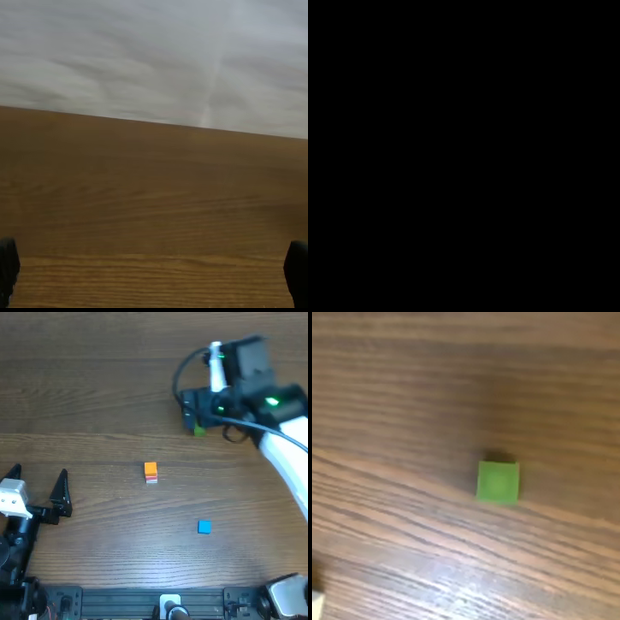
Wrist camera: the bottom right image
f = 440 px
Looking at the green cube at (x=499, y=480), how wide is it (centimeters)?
2.7 cm
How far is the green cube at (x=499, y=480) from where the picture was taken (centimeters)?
29.0 cm
